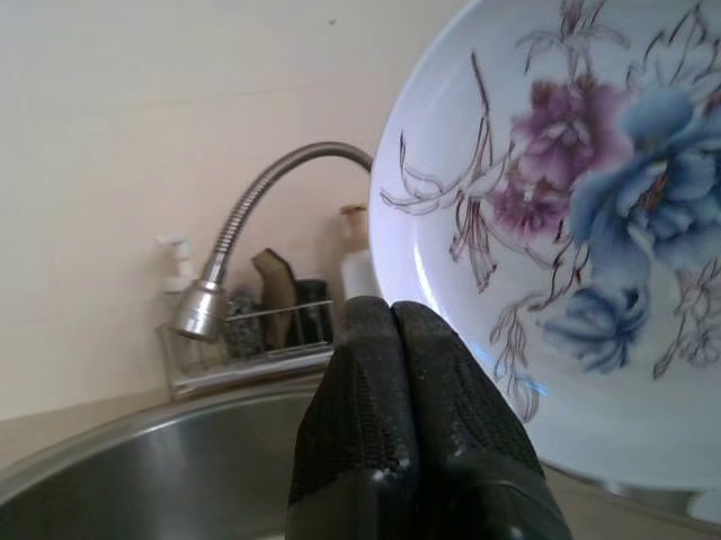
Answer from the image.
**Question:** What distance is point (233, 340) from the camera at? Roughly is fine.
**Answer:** 528 millimetres

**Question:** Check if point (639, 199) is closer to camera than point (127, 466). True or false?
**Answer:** true

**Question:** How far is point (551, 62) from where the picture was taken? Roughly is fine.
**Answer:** 163 millimetres

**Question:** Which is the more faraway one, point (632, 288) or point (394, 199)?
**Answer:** point (394, 199)

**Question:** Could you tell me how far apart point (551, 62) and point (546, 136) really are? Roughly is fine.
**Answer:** 26 millimetres

